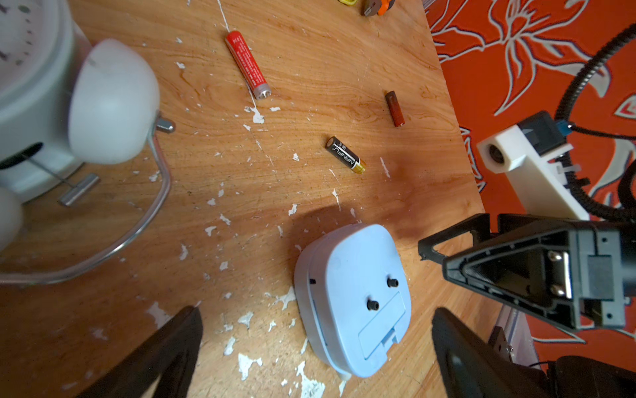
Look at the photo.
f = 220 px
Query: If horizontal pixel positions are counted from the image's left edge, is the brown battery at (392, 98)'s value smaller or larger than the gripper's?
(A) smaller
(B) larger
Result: B
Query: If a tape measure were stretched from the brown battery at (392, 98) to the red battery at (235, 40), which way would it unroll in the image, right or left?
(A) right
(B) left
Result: B
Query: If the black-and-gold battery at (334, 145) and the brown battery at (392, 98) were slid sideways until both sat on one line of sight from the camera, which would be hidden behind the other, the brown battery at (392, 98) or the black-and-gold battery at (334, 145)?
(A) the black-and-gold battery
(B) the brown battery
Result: B
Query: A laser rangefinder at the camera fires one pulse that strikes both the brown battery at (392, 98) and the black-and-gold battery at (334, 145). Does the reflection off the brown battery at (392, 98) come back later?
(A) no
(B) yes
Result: B
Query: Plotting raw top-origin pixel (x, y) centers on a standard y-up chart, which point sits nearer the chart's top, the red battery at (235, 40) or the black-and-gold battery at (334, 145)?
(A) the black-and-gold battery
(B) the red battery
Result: A
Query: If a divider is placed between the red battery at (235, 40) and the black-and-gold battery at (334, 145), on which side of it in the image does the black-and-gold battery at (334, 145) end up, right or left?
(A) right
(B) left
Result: A
